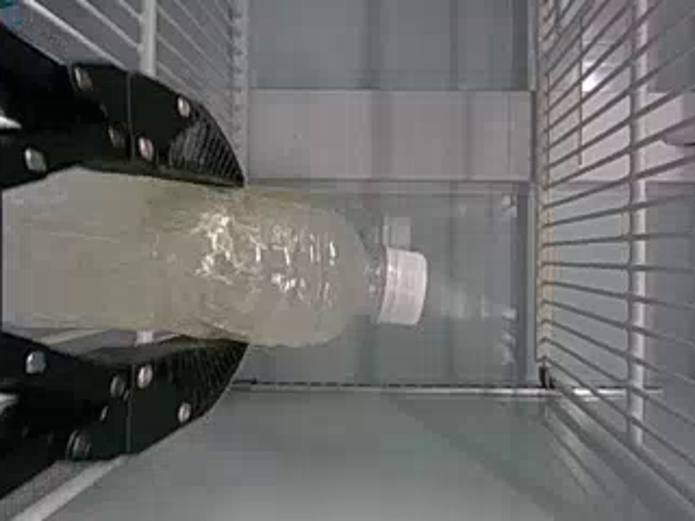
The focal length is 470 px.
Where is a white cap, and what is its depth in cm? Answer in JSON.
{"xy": [407, 263], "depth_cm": 19.0}
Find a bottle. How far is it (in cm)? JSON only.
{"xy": [137, 252], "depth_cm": 15.7}
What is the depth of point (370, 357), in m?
0.458
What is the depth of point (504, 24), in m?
0.453
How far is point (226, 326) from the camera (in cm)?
16.4
